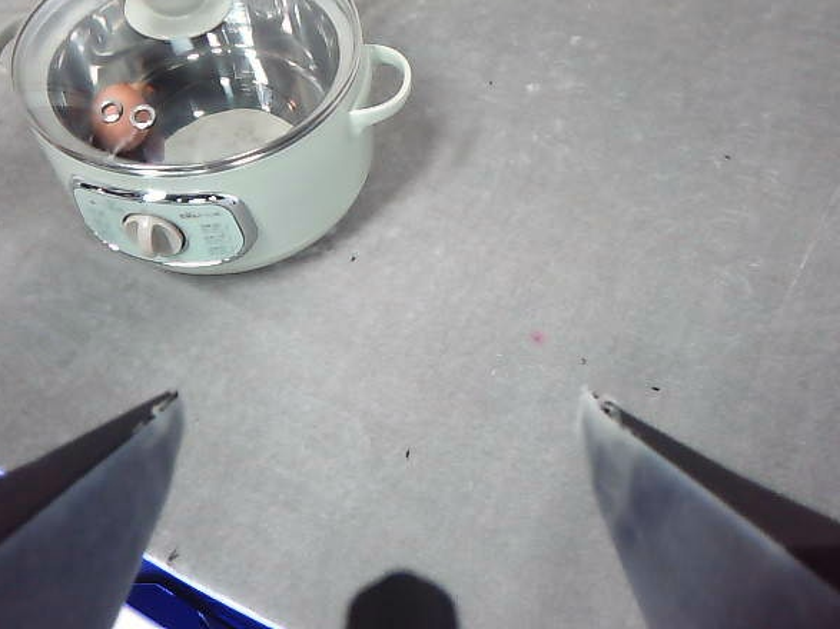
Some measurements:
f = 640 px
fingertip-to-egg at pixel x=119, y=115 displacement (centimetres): left: 20.8, up: 1.3, forward: 39.4
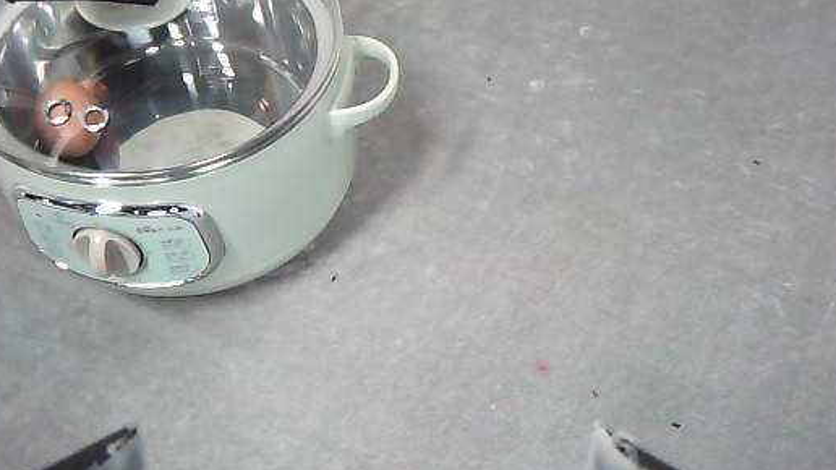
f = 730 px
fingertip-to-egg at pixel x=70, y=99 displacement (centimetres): left: 20.8, up: 2.3, forward: 39.7
